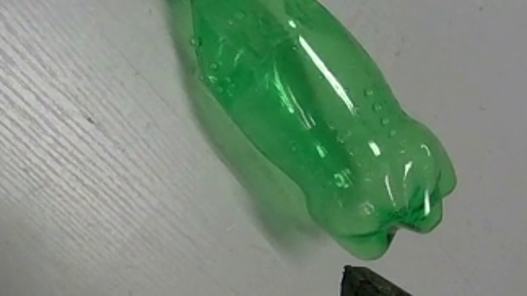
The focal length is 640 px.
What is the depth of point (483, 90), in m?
0.36
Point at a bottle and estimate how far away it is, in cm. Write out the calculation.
Location: (301, 88)
Edge pixels: (237, 128), (350, 36)
Apparent span = sqrt((350 - 237)**2 + (128 - 36)**2) = 146 px
True span ~ 5.7 cm
Depth = focal length * true span / apparent span = 640 * 5.7 / 146 = 25.0 cm
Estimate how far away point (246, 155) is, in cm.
29.4
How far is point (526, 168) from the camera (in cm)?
38.1
